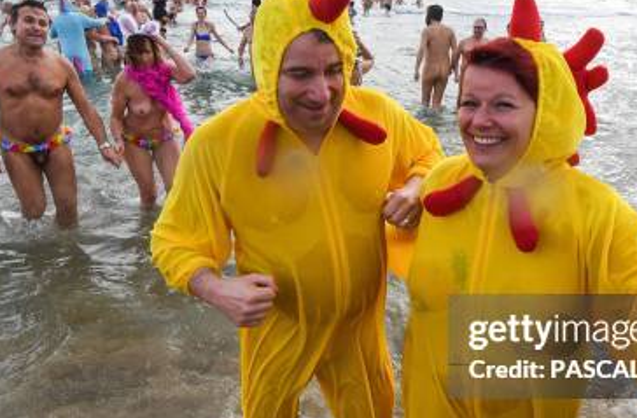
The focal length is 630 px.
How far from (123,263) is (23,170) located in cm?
116

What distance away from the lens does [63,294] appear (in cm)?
502

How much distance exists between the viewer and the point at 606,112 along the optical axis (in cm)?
1242

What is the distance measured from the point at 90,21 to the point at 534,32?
12.5m

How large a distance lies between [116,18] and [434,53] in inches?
383

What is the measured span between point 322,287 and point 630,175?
23.5ft

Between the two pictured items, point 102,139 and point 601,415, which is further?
point 102,139

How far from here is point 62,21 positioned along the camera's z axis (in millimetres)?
12083

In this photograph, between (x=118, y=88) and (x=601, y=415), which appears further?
(x=118, y=88)

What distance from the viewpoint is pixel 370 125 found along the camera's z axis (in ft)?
7.15

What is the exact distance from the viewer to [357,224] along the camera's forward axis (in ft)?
7.23

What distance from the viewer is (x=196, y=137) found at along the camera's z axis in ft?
7.27

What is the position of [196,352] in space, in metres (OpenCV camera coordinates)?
(-0.81, 0.96, 4.24)

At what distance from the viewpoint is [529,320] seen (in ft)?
5.96

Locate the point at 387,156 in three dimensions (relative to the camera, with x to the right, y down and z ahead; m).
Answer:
(0.25, -0.19, 2.29)

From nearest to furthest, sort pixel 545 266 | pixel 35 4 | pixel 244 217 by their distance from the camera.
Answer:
pixel 545 266 → pixel 244 217 → pixel 35 4

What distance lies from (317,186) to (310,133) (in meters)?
0.18

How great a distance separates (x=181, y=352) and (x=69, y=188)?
243 centimetres

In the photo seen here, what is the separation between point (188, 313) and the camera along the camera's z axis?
472cm

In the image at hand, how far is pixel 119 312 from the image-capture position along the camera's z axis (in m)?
4.74

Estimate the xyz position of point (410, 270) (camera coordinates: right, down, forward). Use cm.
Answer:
(30, 20, 202)

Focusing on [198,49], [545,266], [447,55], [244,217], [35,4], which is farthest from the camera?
[198,49]
